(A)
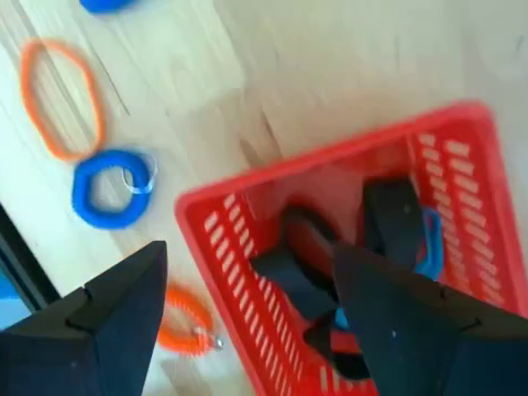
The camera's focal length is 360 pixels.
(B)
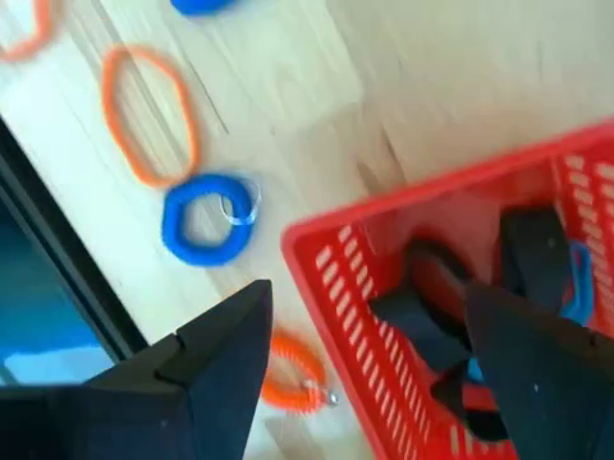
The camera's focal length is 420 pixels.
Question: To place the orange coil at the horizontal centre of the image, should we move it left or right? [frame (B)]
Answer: Right.

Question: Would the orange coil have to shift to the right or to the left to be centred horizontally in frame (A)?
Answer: Right.

